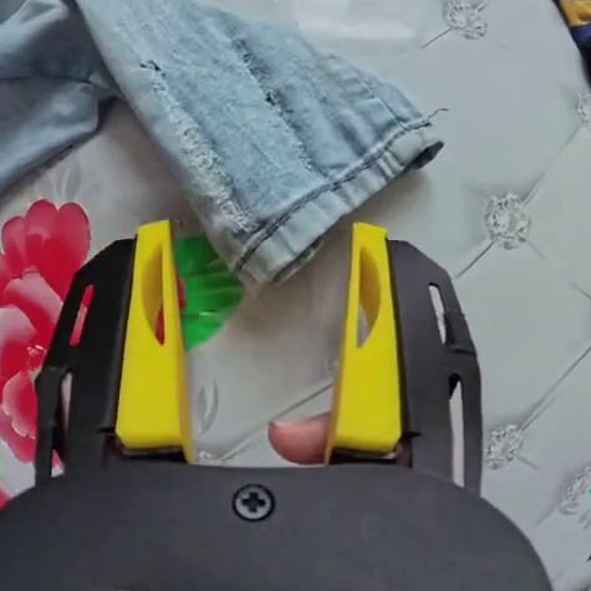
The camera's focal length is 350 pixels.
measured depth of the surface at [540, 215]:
18.9cm
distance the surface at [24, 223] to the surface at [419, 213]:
25.6cm
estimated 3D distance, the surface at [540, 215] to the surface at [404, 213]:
9.4cm
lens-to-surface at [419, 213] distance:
18.8cm
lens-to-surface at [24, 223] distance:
18.7cm
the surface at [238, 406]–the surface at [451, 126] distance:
20.6cm
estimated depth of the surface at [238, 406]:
19.8cm
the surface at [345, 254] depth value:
18.8cm
